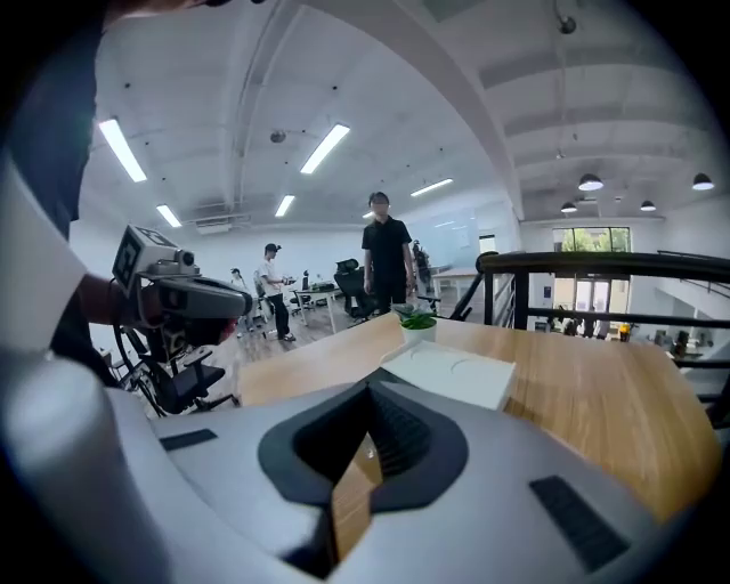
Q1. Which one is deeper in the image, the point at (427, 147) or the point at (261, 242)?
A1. the point at (261, 242)

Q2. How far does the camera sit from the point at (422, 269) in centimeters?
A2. ~462 centimeters

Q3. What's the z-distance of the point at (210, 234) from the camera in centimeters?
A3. ~380 centimeters

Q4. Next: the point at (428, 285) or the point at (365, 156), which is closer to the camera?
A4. the point at (365, 156)

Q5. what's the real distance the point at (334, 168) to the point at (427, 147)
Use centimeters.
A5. ~223 centimeters

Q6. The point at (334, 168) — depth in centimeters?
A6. ~357 centimeters

